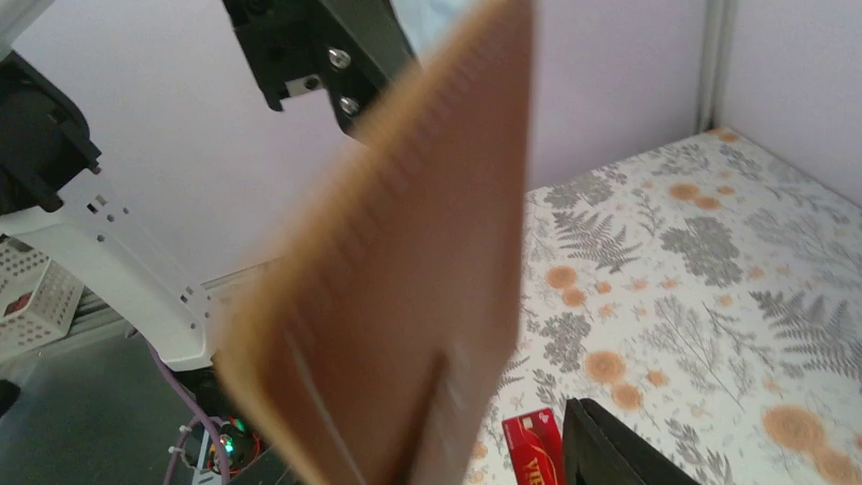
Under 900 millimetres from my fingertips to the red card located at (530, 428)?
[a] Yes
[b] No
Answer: [a]
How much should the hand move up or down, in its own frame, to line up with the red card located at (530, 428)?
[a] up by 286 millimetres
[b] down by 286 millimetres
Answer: [b]
